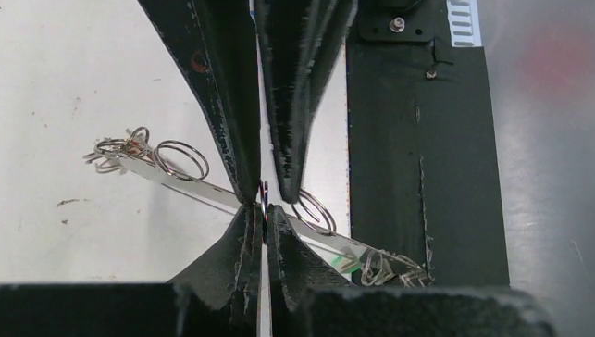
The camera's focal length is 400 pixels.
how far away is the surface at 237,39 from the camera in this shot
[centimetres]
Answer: Roughly 11.9 centimetres.
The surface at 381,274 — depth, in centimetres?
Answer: Somewhere near 31.8 centimetres.
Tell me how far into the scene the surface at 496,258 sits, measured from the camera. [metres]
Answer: 0.336 metres or so.
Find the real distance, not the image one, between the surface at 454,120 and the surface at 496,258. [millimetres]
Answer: Roughly 120 millimetres.
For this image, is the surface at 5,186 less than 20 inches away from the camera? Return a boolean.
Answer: true
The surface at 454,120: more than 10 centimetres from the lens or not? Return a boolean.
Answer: true
